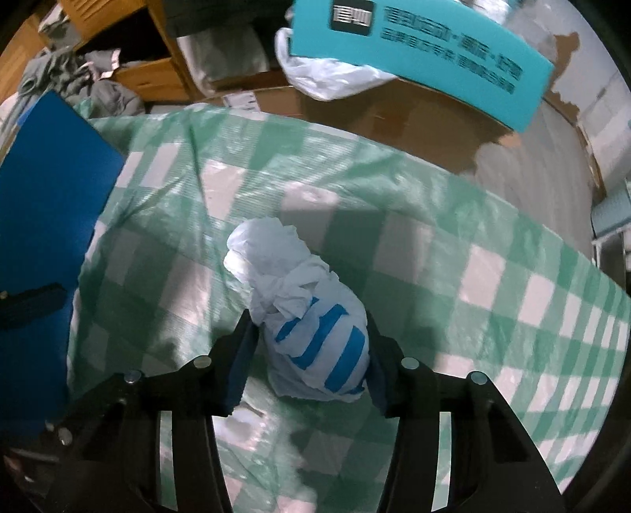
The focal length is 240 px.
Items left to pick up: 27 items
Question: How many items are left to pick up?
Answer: There are 27 items left to pick up.

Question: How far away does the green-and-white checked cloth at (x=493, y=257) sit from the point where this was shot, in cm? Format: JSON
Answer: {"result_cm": 12.2}

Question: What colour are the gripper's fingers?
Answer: Black.

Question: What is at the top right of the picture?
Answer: A box with printed text.

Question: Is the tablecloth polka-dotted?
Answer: No, it's checked.

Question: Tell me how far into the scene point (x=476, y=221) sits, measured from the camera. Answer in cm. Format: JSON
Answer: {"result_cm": 12.3}

